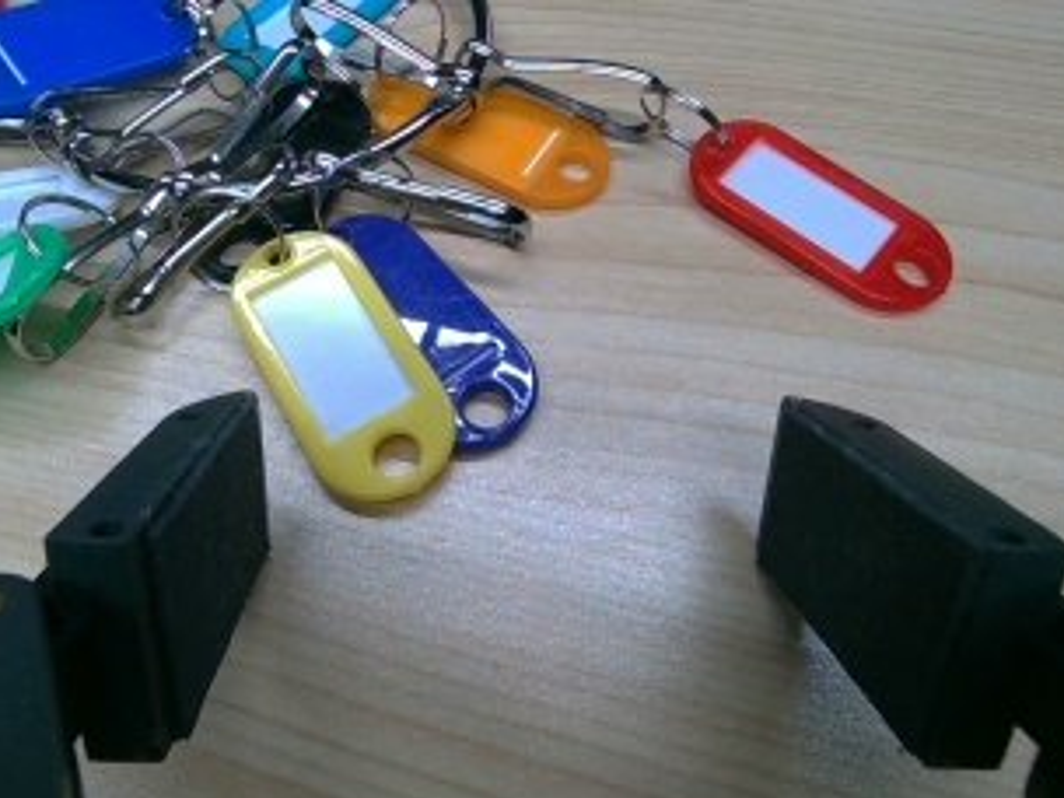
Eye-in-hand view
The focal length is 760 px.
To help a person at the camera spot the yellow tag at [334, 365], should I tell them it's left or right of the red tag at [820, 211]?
left
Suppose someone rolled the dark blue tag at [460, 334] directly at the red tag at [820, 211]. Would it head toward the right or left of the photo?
right
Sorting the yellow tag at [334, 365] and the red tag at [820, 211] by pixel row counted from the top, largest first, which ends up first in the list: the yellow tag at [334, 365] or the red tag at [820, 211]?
the yellow tag
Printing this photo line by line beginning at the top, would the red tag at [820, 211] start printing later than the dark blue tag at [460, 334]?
no
